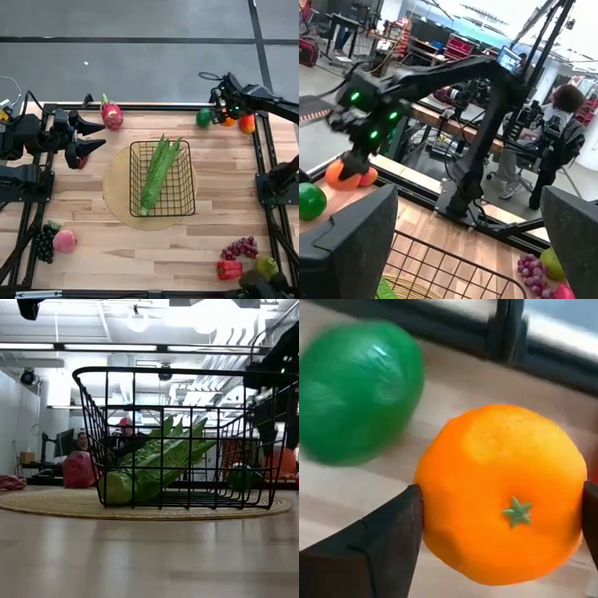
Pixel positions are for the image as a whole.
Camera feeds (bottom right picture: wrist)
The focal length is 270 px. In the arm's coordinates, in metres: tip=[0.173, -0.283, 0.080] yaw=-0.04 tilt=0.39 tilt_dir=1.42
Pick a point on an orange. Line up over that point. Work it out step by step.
Orange: at (501, 494)
Where the gripper would land: (502, 493)
Gap right in the image: about -0.003 m
Gap up in the image: about 0.002 m
Image right, in the arm's axes = (cos(yaw), sin(yaw)) = (cos(-0.04), sin(-0.04)) = (0.999, -0.040)
Image up, in the arm's axes = (-sin(yaw), cos(yaw)) = (0.040, 0.999)
Move = gap right * image right + gap up * image up = -0.003 * (0.999, -0.040) + 0.002 * (0.040, 0.999) = (-0.003, 0.002) m
New position = tip + move = (0.173, -0.283) + (-0.003, 0.002) = (0.170, -0.281) m
Distance to move = sqrt((-0.003)^2 + 0.002^2) = 0.004 m
Lined up before the move (within 0.02 m)? 0.004 < 0.02, so yes
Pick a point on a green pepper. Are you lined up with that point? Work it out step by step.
Green pepper: at (351, 390)
Where the gripper would land: (502, 493)
Gap right in the image: about -0.072 m
Gap up in the image: about 0.047 m
Image right, in the arm's axes = (cos(yaw), sin(yaw)) = (cos(-0.04), sin(-0.04)) = (0.999, -0.040)
Image up, in the arm's axes = (-sin(yaw), cos(yaw)) = (0.040, 0.999)
Move = gap right * image right + gap up * image up = -0.072 * (0.999, -0.040) + 0.047 * (0.040, 0.999) = (-0.070, 0.050) m
New position = tip + move = (0.173, -0.283) + (-0.070, 0.050) = (0.103, -0.233) m
Distance to move = sqrt((-0.070)^2 + 0.050^2) = 0.086 m
Lined up (within 0.02 m)? 0.086 >= 0.02, so no
